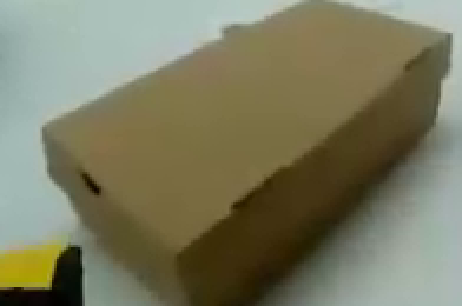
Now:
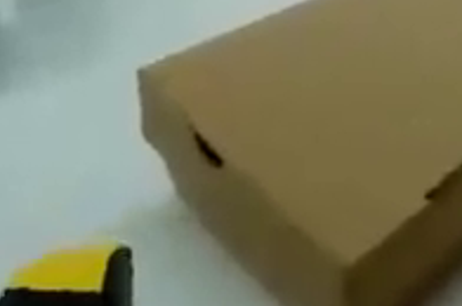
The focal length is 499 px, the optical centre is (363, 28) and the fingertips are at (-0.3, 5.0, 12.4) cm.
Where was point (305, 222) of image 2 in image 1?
[152, 227]
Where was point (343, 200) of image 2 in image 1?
[179, 210]
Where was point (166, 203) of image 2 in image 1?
[73, 230]
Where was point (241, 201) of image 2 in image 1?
[115, 218]
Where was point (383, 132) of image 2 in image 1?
[210, 164]
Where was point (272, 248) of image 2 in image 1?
[137, 250]
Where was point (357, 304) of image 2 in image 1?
[197, 286]
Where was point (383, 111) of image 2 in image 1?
[213, 149]
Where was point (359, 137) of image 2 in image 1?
[193, 168]
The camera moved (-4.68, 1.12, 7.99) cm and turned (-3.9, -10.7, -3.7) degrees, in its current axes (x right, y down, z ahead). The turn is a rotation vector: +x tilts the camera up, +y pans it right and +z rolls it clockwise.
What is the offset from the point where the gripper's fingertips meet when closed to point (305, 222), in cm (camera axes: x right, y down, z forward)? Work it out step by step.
Match in image 1: (152, 227)
Lens distortion: too large to triangulate
Estimated depth ≈ 15.6 cm
Right of the camera ≈ -1.9 cm
Down from the camera ≈ 6.4 cm
Offset = (right, down, depth) - fingertips = (-1.9, 6.4, 15.6) - (-0.3, 5.0, 12.4) = (-1.6, 1.4, 3.2) cm
If I closed now, would that point be between the fingertips? no
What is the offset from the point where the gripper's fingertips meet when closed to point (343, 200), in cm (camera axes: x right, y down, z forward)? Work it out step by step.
Match in image 1: (179, 210)
Lens distortion: too large to triangulate
Estimated depth ≈ 16.5 cm
Right of the camera ≈ -0.7 cm
Down from the camera ≈ 5.9 cm
Offset = (right, down, depth) - fingertips = (-0.7, 5.9, 16.5) - (-0.3, 5.0, 12.4) = (-0.4, 0.9, 4.1) cm
If I closed now, would that point be between the fingertips? no
